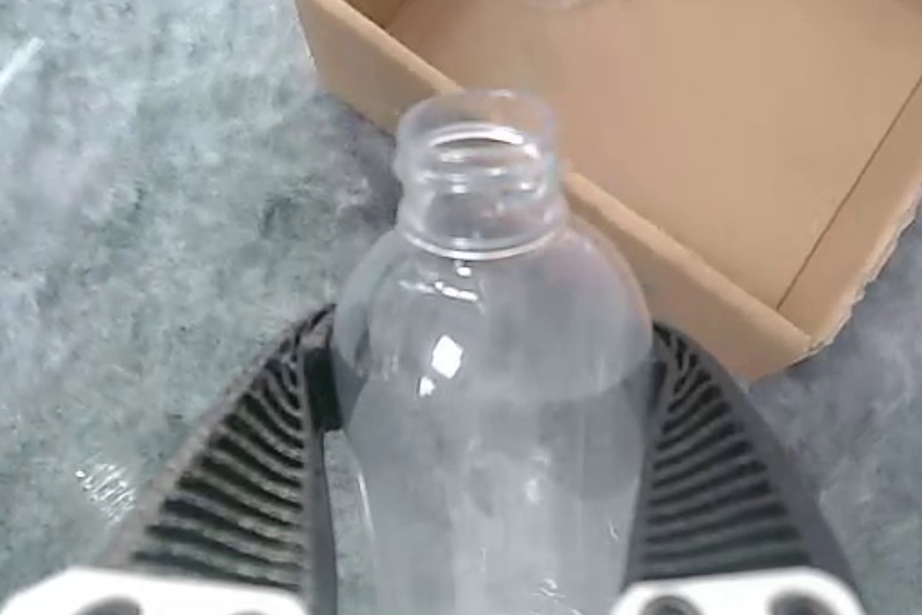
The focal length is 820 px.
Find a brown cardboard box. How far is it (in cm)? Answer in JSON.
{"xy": [795, 28], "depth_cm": 28.6}
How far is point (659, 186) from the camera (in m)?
0.260
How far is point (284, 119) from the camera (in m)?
0.258
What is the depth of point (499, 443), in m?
0.110
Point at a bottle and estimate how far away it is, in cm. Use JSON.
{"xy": [491, 330], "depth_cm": 10.9}
